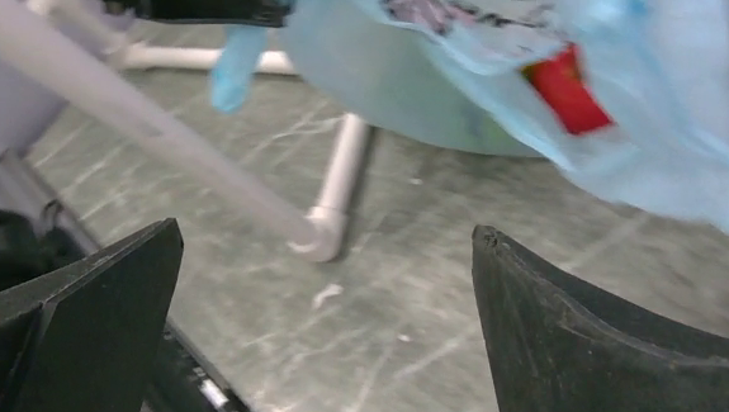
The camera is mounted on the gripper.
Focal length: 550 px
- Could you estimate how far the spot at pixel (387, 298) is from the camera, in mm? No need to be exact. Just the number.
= 491
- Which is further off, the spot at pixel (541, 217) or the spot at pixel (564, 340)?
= spot at pixel (541, 217)
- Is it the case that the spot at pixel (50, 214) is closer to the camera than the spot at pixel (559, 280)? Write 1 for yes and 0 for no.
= 0
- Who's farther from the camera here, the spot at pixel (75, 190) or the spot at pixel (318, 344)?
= spot at pixel (75, 190)
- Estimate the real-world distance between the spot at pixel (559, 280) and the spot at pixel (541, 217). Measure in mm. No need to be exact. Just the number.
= 381
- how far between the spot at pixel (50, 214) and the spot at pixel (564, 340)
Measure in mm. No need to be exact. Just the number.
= 729
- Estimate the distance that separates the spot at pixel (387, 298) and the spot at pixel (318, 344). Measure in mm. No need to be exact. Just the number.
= 74
